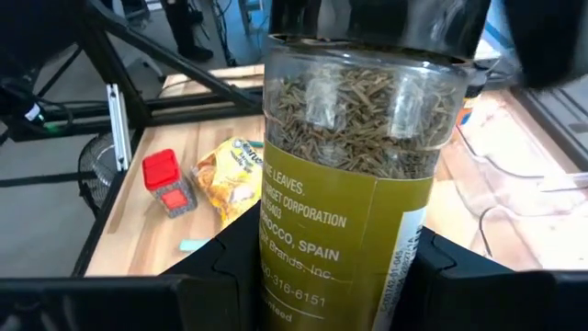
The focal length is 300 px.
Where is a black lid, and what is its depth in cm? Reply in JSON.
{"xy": [434, 26], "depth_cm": 5.1}
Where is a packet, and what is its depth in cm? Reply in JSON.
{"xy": [227, 171], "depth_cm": 45.0}
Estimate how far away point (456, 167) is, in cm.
46.4
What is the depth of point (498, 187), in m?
0.433
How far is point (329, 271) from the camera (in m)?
0.063
